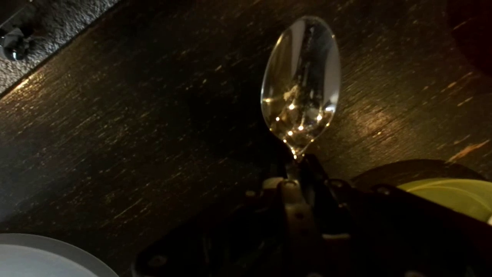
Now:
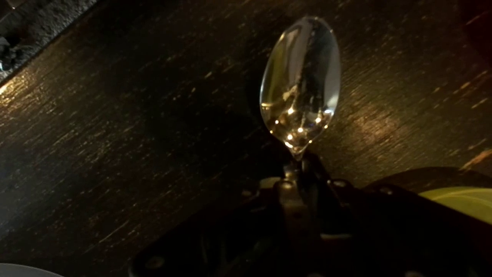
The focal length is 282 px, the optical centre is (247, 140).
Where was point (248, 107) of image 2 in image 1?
[253, 98]
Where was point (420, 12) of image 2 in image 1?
[412, 17]
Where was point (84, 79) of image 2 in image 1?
[107, 68]
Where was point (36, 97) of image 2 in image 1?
[63, 83]
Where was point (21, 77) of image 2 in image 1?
[52, 64]
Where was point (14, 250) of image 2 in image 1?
[37, 222]
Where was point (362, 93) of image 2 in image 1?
[357, 89]
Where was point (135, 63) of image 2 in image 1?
[153, 55]
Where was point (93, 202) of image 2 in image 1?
[110, 181]
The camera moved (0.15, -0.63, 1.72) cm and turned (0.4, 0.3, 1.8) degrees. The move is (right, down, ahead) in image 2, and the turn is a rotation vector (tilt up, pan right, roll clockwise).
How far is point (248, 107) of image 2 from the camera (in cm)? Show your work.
Same point in image 1: (253, 98)
Lens distortion: small
Without the rotation = (253, 98) rotated by (-0.4, -0.3, -1.8) degrees = (250, 100)
Parallax in y = 100 − 107 = -7 px, too small to triangulate
Depth ≈ 16.4 cm
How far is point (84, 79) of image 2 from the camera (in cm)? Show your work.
Same point in image 1: (107, 68)
Lens distortion: small
Without the rotation = (107, 68) rotated by (-0.4, -0.3, -1.8) degrees = (103, 74)
Parallax in x = 103 − 84 = 19 px
Pixels from centre = 103 − 247 = -144 px
Depth = (focal length × move right − pixels from centre × move ahead) / parallax = (282 × 0.15 − (-144) × 1.72) / 19 = (42.3 − (-247.68)) / 19 = 289.98 / 19 = 15.3 cm
